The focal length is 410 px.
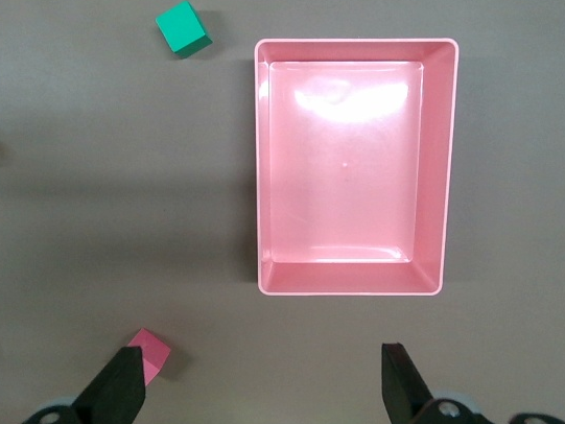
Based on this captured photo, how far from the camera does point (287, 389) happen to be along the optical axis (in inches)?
26.81

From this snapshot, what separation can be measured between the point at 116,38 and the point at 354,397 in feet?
2.20

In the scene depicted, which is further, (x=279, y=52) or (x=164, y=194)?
(x=164, y=194)

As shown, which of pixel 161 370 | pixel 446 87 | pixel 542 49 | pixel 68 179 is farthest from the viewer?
pixel 161 370

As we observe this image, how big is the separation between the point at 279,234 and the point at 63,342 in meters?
0.41

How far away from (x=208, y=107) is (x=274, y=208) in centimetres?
17.7

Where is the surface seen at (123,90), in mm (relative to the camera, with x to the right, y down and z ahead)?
(-230, -177, 583)

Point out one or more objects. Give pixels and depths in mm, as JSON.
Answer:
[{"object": "green cube", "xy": [181, 29], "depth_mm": 517}, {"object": "pink tray", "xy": [443, 159], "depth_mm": 509}]

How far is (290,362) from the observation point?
2.199 feet

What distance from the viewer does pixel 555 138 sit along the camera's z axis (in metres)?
0.57

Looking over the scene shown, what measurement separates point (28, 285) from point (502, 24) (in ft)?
2.68

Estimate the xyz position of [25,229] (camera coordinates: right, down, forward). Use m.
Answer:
(-0.403, 0.027, 0.637)

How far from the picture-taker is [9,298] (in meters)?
0.67

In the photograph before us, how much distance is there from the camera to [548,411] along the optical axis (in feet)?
2.20

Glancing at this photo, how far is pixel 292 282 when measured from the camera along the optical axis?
56.7cm

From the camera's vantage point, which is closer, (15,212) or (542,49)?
(542,49)

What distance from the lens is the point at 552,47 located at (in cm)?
54.4

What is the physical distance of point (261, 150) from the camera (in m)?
0.52
